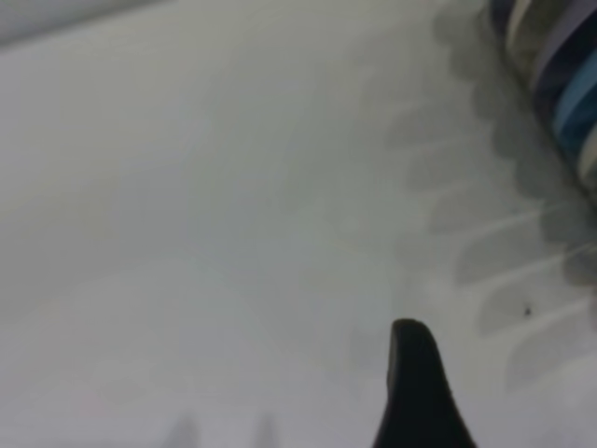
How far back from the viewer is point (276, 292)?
371mm

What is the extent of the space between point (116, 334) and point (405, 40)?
321mm

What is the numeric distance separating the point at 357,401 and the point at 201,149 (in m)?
0.196

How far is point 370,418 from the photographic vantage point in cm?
35.8

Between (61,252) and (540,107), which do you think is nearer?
(61,252)

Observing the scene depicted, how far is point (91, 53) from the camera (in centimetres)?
39.5

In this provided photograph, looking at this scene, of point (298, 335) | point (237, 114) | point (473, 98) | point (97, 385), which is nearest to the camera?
point (97, 385)

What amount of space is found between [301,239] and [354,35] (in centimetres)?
18.3

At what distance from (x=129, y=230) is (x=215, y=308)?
73 millimetres

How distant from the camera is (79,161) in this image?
1.202 feet

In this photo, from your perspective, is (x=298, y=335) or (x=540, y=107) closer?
(x=298, y=335)

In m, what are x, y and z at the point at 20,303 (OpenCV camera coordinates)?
(-0.162, 0.042, 0.329)

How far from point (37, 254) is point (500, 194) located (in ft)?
1.078

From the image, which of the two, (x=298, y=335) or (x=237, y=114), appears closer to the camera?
(x=298, y=335)

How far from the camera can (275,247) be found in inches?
15.00

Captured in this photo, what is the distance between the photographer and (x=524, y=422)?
38.4cm

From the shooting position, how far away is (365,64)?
453 mm

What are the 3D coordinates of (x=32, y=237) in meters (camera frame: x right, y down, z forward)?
(-0.162, 0.004, 0.343)

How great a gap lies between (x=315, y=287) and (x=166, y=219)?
0.107 m

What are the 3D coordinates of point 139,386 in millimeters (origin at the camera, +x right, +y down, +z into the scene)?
(-95, 89, 329)

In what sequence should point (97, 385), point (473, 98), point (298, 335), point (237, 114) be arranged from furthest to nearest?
point (473, 98) > point (237, 114) > point (298, 335) > point (97, 385)

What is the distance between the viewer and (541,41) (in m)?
0.398

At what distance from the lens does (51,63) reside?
0.385m
